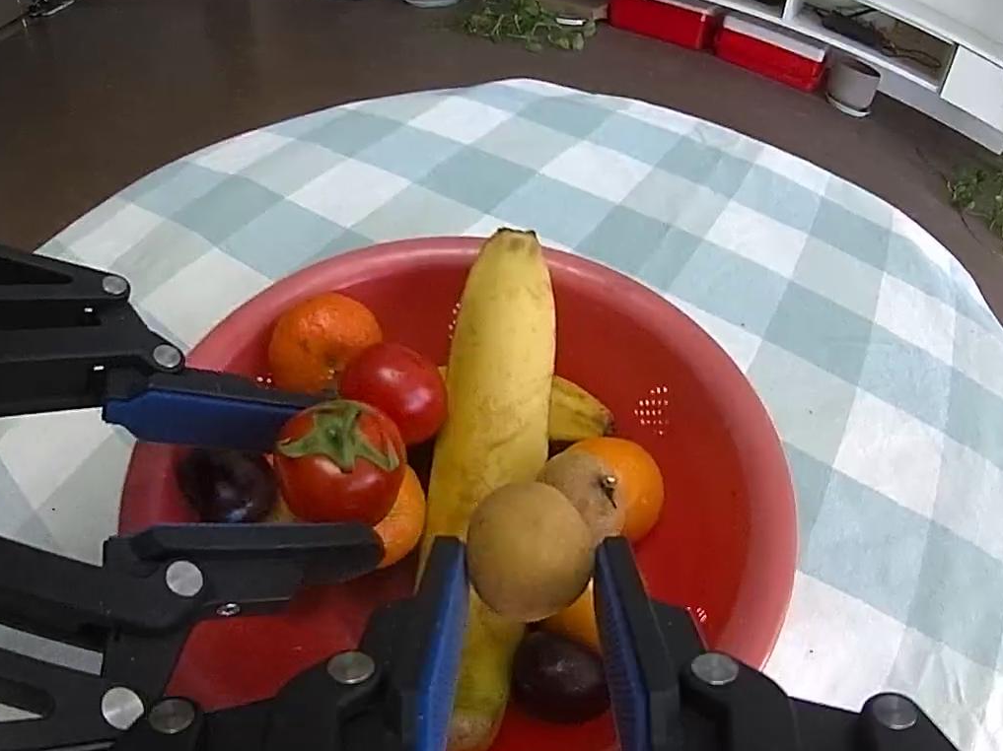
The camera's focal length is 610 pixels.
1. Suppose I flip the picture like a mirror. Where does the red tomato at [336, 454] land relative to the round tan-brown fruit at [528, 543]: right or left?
Right
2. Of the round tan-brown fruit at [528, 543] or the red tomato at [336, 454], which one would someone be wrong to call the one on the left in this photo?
The round tan-brown fruit
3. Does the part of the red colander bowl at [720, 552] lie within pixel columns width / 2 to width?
Yes
